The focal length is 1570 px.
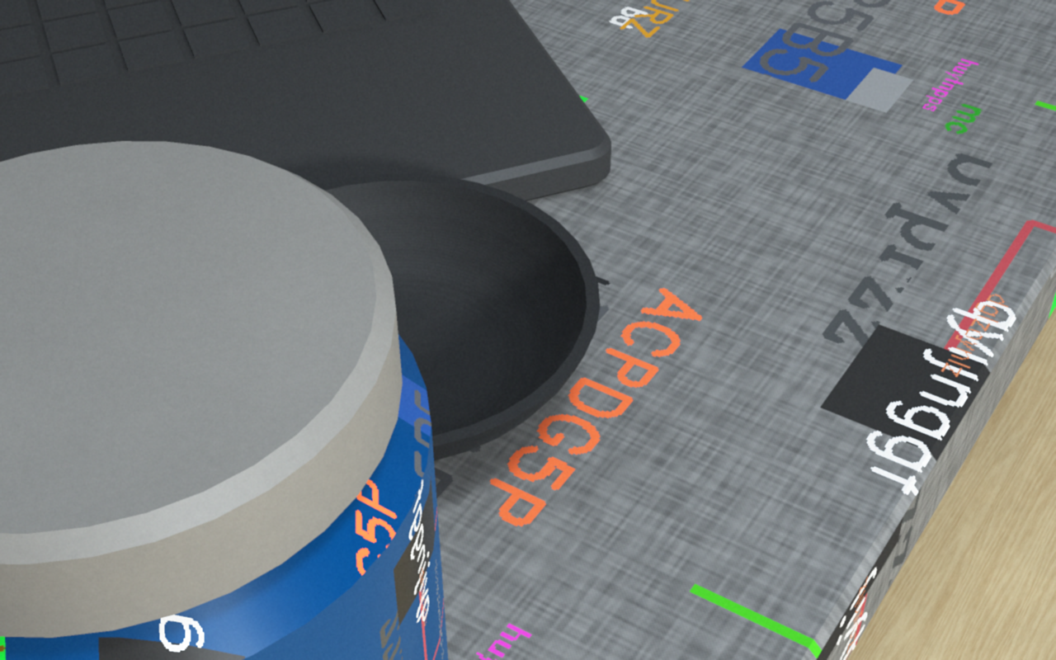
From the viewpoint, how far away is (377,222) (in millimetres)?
387

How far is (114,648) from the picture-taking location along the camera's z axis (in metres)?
0.156

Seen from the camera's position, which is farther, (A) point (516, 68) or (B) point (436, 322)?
(A) point (516, 68)

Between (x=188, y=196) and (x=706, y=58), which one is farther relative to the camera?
(x=706, y=58)

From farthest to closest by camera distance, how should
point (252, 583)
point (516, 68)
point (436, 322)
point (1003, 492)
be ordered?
1. point (1003, 492)
2. point (516, 68)
3. point (436, 322)
4. point (252, 583)

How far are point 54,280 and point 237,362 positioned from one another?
2.6 centimetres

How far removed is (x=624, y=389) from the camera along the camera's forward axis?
363mm

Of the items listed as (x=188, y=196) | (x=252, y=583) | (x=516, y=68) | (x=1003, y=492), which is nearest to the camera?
(x=252, y=583)

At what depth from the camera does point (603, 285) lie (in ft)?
1.282

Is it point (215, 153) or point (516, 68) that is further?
point (516, 68)

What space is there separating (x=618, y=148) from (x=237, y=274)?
0.887 ft

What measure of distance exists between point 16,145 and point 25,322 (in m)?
0.267

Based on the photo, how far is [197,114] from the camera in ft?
1.405

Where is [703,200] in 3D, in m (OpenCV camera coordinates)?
(0.047, -0.034, 0.416)

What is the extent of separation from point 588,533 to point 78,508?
0.628ft

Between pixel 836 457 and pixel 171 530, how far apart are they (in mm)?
222

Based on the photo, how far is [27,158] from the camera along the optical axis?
0.191 metres

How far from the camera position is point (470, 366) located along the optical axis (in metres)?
0.363

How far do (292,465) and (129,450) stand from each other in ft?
0.052

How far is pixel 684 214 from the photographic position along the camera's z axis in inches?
16.22

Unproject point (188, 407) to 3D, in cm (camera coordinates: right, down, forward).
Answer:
(-3.4, 0.8, 15.8)

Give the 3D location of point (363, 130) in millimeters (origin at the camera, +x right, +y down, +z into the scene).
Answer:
(-44, -54, 421)

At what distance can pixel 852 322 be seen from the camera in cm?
37.9
